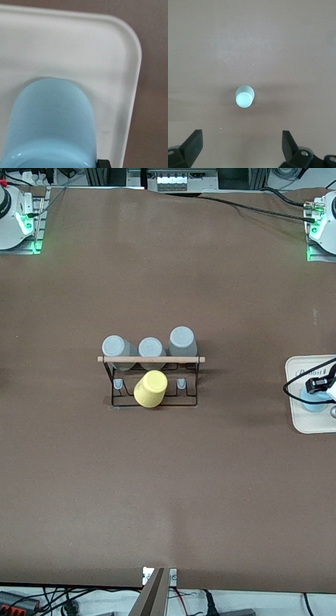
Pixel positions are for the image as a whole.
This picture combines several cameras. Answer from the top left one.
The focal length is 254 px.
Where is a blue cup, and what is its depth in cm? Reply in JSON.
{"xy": [48, 157], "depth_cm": 13.0}
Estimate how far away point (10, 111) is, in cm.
22.1
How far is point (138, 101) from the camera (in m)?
0.225
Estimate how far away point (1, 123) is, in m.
0.223
